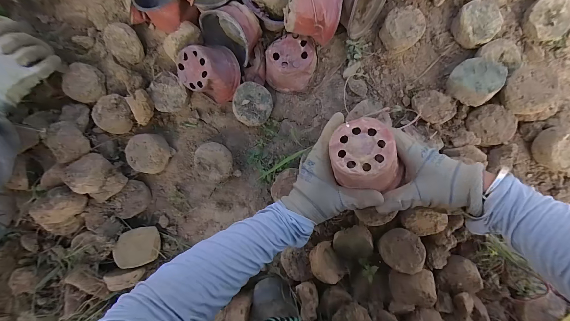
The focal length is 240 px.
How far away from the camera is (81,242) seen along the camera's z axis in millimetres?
492

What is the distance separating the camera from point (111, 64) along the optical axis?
0.49 meters

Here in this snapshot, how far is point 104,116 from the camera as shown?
0.45 m

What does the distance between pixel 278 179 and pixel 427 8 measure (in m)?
0.41

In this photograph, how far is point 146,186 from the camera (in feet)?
1.61

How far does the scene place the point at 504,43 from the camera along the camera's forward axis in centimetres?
42.0

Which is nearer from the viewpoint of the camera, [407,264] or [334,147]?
[334,147]

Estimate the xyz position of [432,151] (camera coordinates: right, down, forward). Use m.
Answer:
(0.181, -0.012, 0.301)

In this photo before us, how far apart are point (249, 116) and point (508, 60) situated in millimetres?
451

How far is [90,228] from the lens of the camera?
47.6 centimetres

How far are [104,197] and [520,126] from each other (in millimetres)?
769

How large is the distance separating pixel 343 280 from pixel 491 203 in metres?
0.30

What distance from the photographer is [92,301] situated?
0.46m

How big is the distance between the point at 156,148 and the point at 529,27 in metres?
0.69

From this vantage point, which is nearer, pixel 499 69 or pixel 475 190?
pixel 475 190

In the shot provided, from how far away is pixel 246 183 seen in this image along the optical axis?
48.9 centimetres

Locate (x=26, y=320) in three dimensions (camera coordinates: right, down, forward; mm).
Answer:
(-588, 362, 554)

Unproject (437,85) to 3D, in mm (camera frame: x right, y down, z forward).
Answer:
(279, -137, 446)

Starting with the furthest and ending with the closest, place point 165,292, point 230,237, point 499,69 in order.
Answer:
point 499,69, point 230,237, point 165,292

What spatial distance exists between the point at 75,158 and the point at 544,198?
2.186ft

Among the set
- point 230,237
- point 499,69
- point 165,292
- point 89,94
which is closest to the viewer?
point 165,292

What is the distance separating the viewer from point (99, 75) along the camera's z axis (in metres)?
0.47

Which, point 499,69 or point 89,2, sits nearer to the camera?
point 499,69
